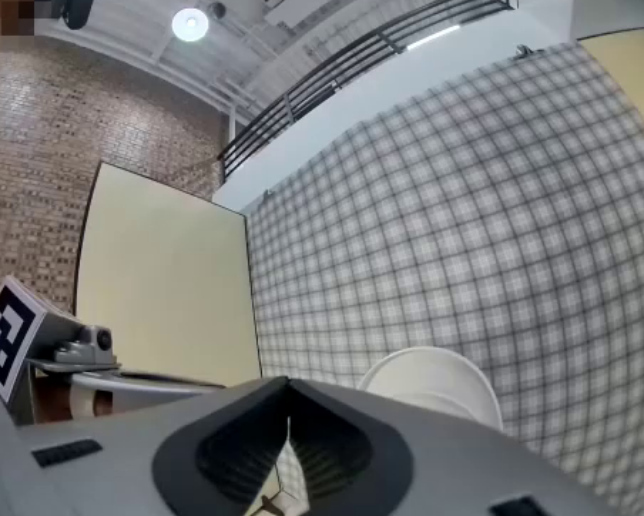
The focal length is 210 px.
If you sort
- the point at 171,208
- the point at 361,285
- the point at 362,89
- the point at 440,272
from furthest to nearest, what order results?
the point at 362,89, the point at 171,208, the point at 361,285, the point at 440,272

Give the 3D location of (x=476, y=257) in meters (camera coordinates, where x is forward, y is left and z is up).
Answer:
(0.531, -0.415, 0.007)

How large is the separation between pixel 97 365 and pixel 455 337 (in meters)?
0.695

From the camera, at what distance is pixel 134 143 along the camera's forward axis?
6.276 feet

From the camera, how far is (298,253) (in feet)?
3.019

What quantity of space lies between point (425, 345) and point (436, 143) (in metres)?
0.610

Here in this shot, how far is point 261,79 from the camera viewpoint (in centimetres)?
308.3

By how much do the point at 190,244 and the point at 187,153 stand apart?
2.637m

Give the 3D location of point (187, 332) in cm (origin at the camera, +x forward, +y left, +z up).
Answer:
(74.4, 54.8, -30.6)

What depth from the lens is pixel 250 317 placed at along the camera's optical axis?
106.0cm

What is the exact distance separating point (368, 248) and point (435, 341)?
0.349m

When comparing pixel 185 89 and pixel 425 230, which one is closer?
pixel 425 230

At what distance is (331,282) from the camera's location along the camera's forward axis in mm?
796

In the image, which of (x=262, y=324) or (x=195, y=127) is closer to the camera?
(x=262, y=324)

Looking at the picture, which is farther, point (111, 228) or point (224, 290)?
point (224, 290)

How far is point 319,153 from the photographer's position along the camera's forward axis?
91.2 cm

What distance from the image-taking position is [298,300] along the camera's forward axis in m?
0.886

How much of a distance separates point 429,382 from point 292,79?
4381mm

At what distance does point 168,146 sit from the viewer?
2350 millimetres

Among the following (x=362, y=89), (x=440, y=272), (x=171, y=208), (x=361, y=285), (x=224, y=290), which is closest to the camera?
(x=440, y=272)

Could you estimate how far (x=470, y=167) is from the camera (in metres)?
0.564

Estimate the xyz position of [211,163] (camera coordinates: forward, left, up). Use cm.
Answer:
(296.2, 167.4, 152.1)

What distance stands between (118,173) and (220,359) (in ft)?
3.076
